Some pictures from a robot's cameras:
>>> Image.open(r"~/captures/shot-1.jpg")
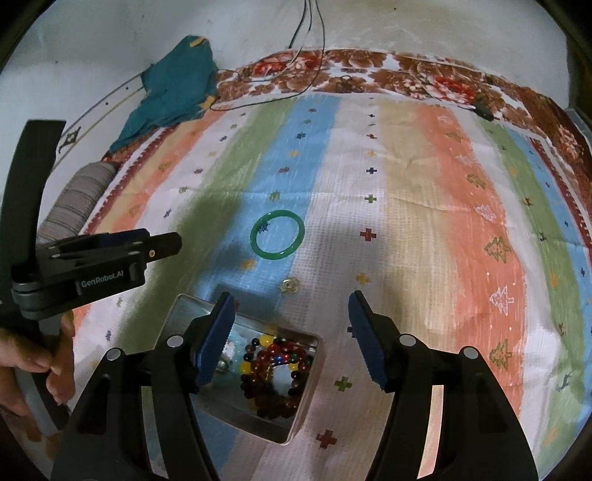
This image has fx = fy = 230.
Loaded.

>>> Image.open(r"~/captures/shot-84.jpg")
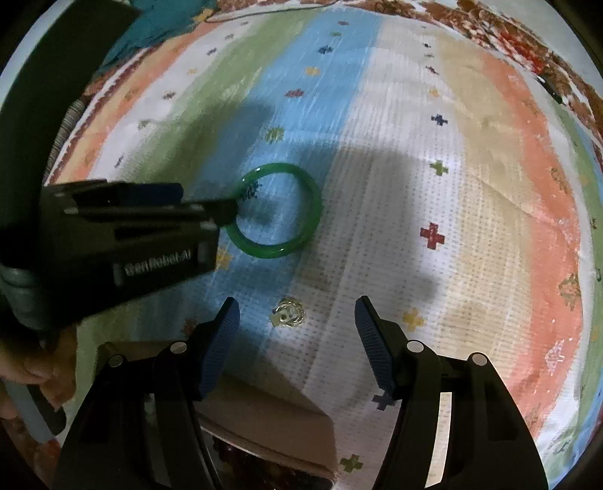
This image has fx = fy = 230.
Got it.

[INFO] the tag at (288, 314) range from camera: 143 mm
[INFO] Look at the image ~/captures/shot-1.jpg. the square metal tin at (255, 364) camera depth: 203 mm
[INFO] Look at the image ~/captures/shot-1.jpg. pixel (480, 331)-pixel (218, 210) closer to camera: pixel (480, 331)
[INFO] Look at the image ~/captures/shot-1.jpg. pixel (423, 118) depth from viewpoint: 405 mm
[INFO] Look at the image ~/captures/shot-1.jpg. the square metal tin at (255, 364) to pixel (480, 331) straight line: 246 mm
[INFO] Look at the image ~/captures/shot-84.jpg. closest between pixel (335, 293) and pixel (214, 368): pixel (214, 368)
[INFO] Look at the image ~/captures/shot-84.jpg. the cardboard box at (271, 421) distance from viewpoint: 94 mm
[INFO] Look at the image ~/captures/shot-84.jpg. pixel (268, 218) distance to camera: 163 mm
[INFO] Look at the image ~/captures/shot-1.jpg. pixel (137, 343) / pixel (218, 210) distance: 233 mm
